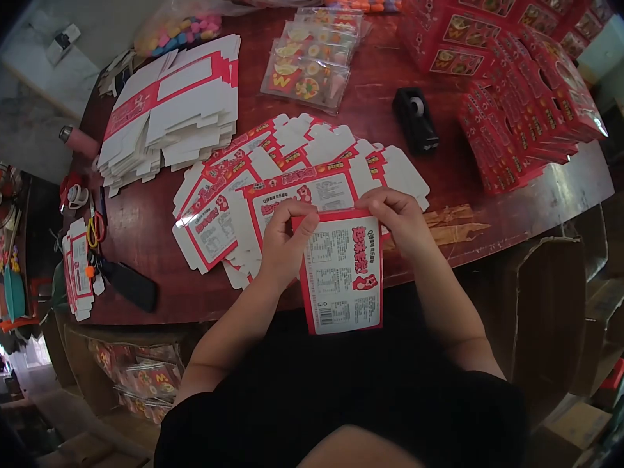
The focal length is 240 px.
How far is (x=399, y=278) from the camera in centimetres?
44.6

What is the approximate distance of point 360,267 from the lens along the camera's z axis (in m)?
0.34

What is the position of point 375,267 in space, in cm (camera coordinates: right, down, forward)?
(9.1, 4.9, 33.7)

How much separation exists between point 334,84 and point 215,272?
49.5cm

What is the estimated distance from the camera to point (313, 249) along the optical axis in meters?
0.33

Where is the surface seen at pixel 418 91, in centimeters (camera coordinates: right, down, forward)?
(23.0, -30.9, 41.6)

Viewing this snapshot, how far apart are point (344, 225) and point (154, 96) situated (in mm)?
623

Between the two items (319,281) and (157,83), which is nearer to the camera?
(319,281)

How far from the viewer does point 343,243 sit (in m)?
0.32

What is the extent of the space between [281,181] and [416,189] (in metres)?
0.27

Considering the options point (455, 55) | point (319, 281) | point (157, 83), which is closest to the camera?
point (319, 281)

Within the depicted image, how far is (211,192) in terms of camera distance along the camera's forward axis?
479 millimetres

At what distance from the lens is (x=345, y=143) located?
46.2 centimetres

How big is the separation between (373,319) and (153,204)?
564 mm

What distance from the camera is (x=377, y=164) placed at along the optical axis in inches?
17.80

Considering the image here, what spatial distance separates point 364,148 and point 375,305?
30.6 cm

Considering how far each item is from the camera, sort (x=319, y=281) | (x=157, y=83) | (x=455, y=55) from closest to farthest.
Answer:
1. (x=319, y=281)
2. (x=455, y=55)
3. (x=157, y=83)

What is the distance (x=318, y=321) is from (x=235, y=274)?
0.661 ft

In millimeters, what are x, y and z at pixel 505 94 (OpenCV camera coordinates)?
(348, -252, 271)

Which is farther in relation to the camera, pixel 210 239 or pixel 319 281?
pixel 210 239

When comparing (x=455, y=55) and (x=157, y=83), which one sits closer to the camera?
(x=455, y=55)

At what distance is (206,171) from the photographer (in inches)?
19.60

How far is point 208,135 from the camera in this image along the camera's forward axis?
472 millimetres
